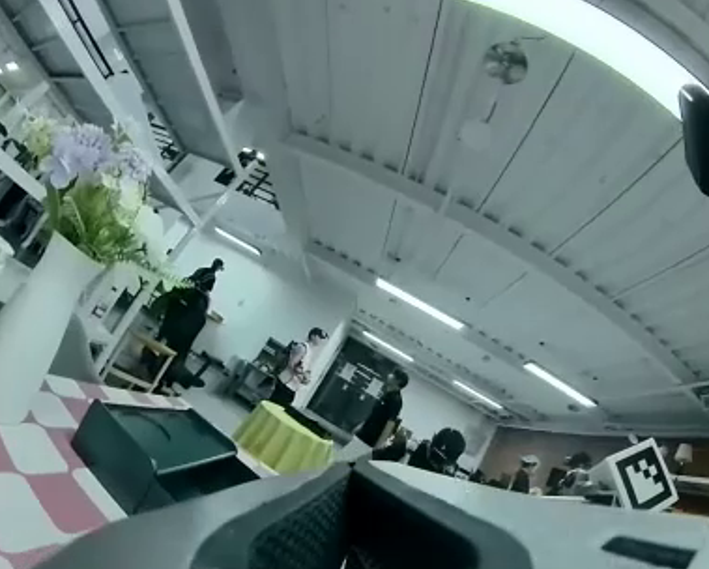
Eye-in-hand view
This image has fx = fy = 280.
State how much farther from the camera the spot at pixel (592, 216) is than the spot at pixel (135, 438). Roughly is fine. -> I'd say 1.4 metres.
How far from the camera would you say the spot at pixel (418, 395) is? Roughly is fine. -> Somewhere near 5.0 metres.
Say which is more distant from the camera: the spot at pixel (476, 105) or the spot at pixel (193, 489). -> That's the spot at pixel (476, 105).
Not the pixel distance, the real one: how far is the spot at pixel (418, 395) from the spot at pixel (135, 438)? Roughly is fine. -> I get 5.3 metres.
